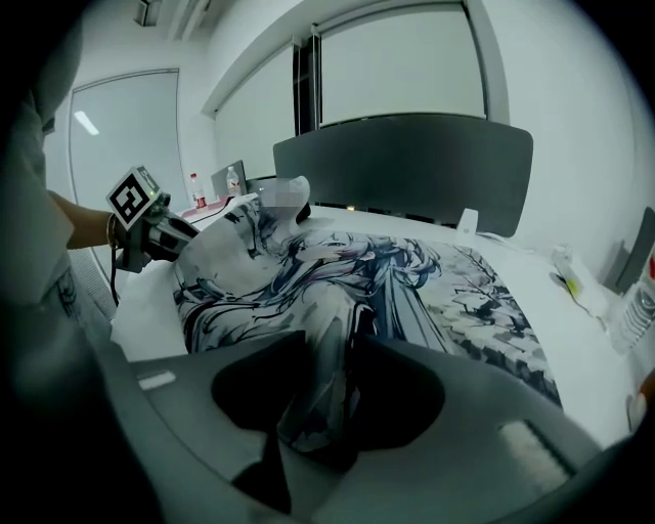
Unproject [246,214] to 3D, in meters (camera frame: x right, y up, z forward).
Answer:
(-0.126, 0.066, 0.207)

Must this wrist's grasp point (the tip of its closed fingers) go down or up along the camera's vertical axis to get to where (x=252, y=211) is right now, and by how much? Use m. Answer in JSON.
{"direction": "up", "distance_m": 0.126}

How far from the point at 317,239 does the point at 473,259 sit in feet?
0.812

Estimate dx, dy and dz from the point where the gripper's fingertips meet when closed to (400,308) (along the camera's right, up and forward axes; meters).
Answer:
(0.072, 0.007, 0.026)

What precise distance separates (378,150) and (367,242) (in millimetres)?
271

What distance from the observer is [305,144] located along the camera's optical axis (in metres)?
0.436

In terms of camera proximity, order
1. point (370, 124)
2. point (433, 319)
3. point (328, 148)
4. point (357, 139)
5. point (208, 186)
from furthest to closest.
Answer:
point (208, 186)
point (328, 148)
point (357, 139)
point (370, 124)
point (433, 319)

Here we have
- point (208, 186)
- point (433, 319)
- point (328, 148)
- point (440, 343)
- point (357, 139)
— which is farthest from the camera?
point (208, 186)

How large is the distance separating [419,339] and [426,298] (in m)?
0.045

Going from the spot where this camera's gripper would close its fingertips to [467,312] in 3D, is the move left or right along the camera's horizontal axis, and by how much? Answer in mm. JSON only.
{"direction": "right", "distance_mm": 142}

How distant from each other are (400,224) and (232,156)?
1523mm

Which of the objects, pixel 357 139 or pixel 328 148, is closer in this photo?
pixel 357 139

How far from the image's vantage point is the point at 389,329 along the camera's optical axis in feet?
0.380

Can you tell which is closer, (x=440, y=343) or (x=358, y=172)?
(x=440, y=343)

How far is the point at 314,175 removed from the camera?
477 mm

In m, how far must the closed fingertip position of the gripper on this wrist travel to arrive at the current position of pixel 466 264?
0.222

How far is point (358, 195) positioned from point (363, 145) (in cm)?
13.7

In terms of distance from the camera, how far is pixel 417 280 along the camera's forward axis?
16.3 cm

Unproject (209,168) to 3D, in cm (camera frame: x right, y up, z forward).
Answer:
(-127.7, 95.3, 122.5)

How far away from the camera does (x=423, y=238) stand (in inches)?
10.36

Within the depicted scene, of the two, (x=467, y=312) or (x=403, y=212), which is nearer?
(x=467, y=312)

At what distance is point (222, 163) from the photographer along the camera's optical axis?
124.1 cm

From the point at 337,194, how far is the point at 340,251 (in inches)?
12.94

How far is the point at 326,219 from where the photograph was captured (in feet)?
1.241

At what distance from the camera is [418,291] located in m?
0.145

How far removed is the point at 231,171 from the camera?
72.2cm

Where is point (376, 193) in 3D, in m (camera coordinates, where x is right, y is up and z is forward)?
(0.121, 0.175, 0.386)
